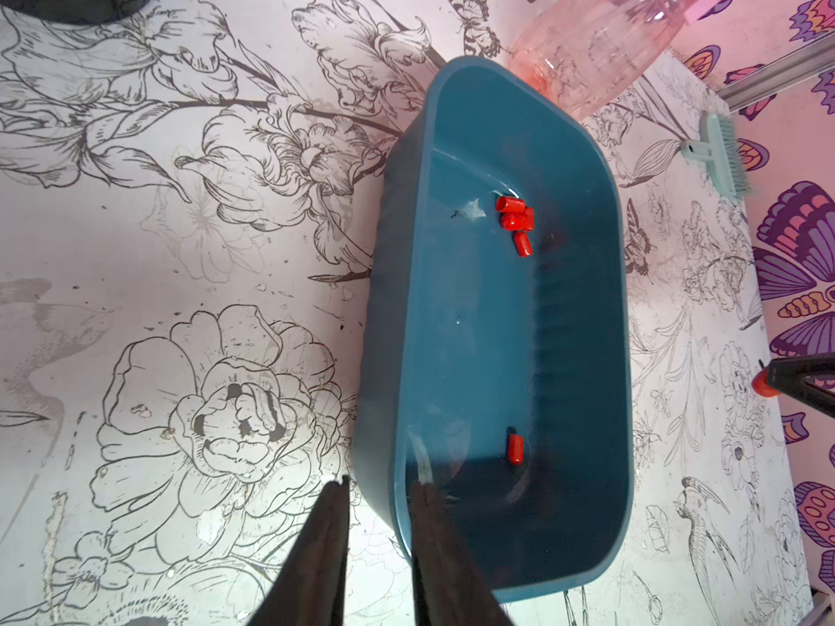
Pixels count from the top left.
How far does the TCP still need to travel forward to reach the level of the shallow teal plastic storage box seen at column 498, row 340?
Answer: 152 millimetres
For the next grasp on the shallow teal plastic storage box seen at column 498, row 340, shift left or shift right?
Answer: Right
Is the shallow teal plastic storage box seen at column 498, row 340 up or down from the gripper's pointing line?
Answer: Down
